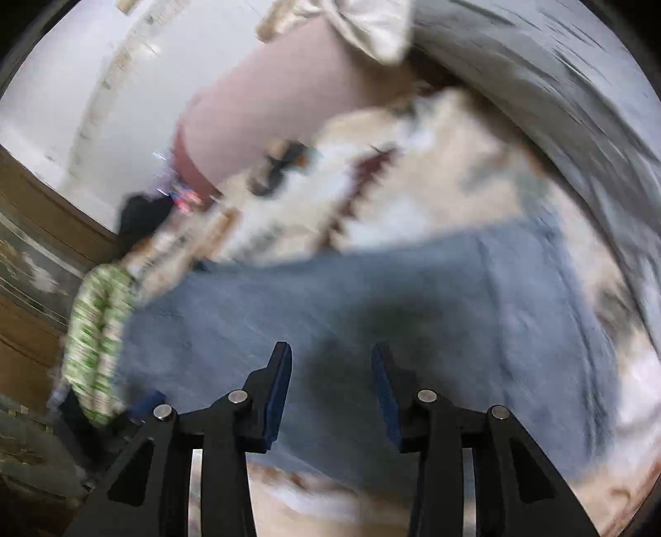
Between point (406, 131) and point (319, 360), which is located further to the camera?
point (406, 131)

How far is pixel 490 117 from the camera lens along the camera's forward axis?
194mm

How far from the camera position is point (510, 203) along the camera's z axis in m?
0.164

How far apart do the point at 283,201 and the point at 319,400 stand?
254mm

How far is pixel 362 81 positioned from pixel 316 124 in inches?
4.37

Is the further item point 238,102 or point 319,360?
point 238,102

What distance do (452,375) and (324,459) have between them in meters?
0.104

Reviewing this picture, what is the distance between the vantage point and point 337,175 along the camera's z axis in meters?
0.288

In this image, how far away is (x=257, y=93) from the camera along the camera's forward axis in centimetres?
34.7

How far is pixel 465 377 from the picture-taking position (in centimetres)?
12.6

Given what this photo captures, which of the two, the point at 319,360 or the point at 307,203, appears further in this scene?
the point at 307,203

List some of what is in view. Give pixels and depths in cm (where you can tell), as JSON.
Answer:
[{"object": "wooden wall", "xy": [32, 256]}, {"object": "pants", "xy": [372, 314], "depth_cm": 18.3}]

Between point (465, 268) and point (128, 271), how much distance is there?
0.732 metres

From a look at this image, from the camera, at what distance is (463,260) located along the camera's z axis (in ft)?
0.530

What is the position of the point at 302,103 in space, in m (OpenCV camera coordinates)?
(-0.045, -0.303, 0.346)

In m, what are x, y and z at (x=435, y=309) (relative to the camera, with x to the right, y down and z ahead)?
(0.071, 0.017, 0.159)

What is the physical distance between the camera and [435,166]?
8.44 inches

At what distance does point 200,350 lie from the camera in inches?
10.62
